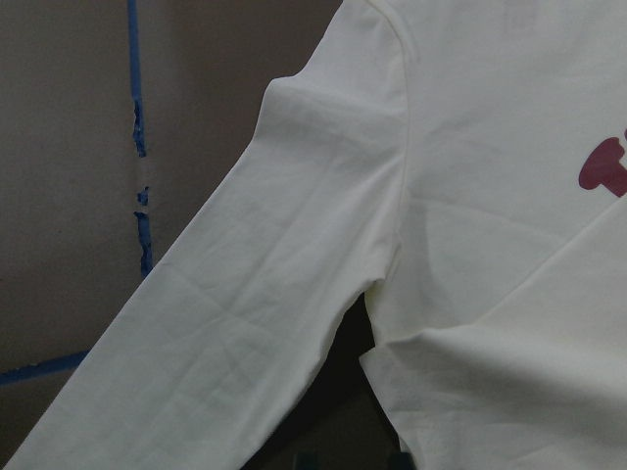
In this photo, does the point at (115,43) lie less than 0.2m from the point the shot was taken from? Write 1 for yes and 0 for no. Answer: 0
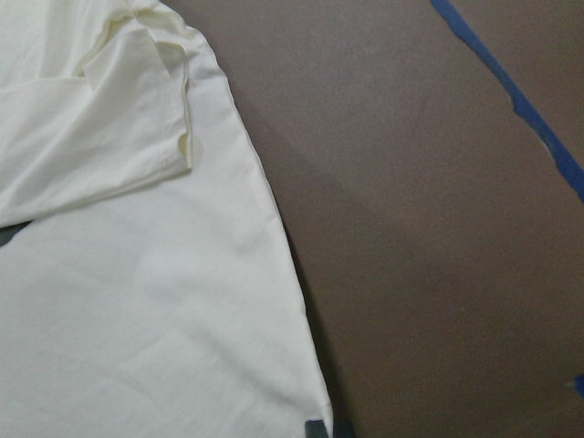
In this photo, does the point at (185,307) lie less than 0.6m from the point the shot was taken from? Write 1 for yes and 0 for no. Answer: 1
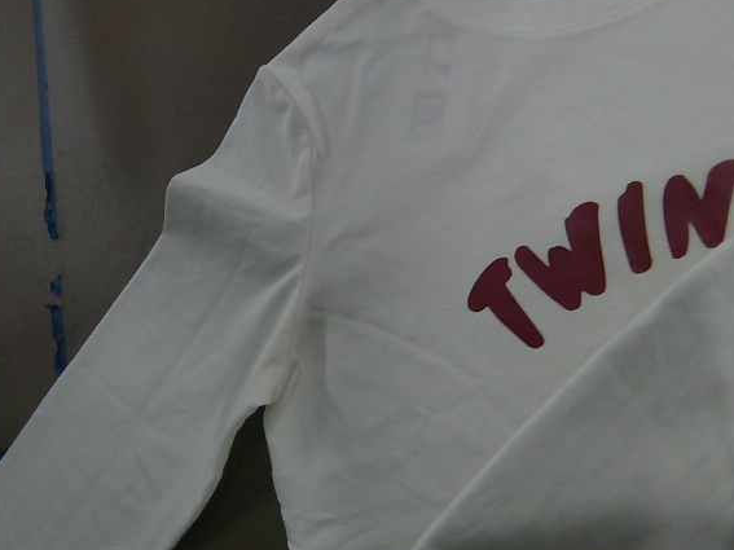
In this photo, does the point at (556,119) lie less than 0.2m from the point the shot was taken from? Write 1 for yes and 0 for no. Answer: 0
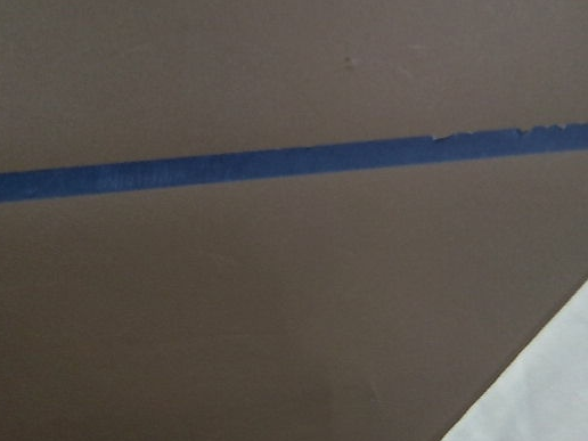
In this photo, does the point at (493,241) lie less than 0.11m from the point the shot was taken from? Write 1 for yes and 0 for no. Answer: 0
